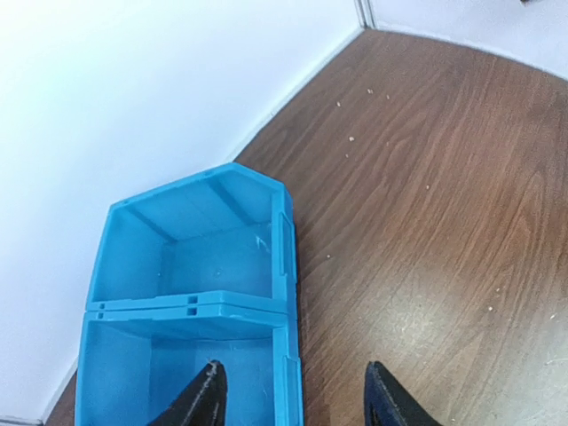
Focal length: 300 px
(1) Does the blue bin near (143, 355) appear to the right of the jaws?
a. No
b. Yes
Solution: a
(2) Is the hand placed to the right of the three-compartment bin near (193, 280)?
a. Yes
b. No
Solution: a
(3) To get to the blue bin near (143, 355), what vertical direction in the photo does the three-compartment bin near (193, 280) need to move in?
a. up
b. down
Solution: b
